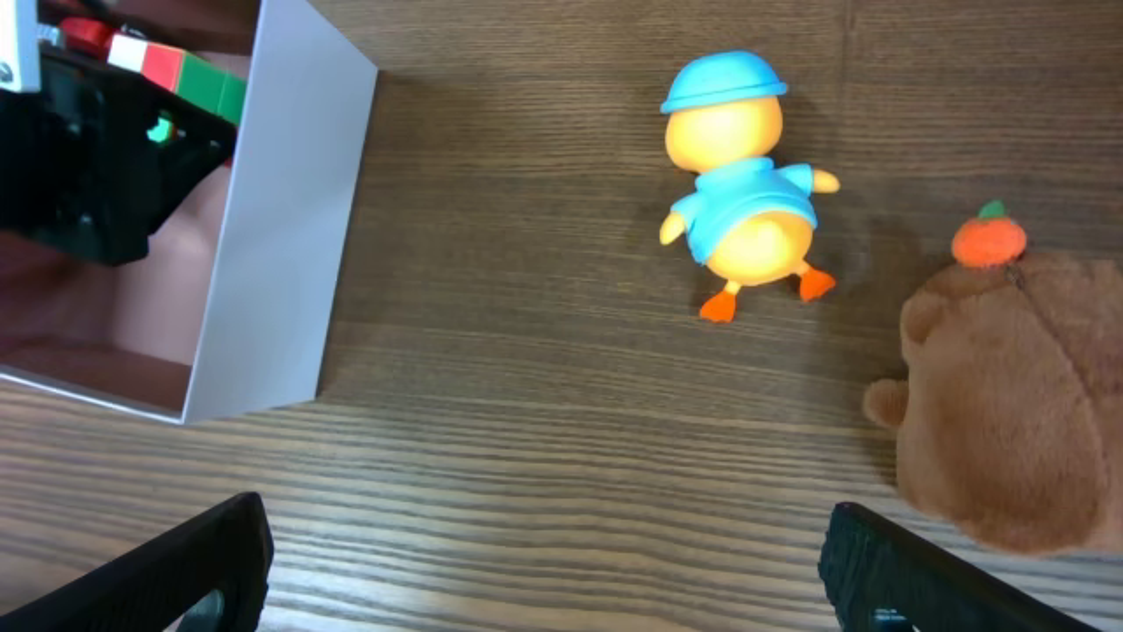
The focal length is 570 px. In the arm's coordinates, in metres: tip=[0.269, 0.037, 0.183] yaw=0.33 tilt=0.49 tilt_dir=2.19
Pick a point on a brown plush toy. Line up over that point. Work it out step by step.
Brown plush toy: pixel (1004, 411)
Spot straight below the gripper: (616, 399)
Gap right in the image ≈ 0.137 m
Gap up in the image ≈ 0.006 m (as if seen from straight overhead; perspective puts the point's pixel below the landing spot)
Image right, in the arm's axes = (cos(yaw), sin(yaw)) = (cos(0.33), sin(0.33)) = (0.946, 0.324)
Image up, in the arm's axes = (-sin(yaw), cos(yaw)) = (-0.324, 0.946)
Move = gap right * image right + gap up * image up = 0.137 * (0.946, 0.324) + 0.006 * (-0.324, 0.946) = (0.128, 0.050) m
Target = tip + move = (0.269, 0.037) + (0.128, 0.050) = (0.397, 0.087) m
Distance to move = sqrt(0.128^2 + 0.050^2) = 0.137 m
Lined up to begin with (within 0.02 m)? 0.137 >= 0.02, so no
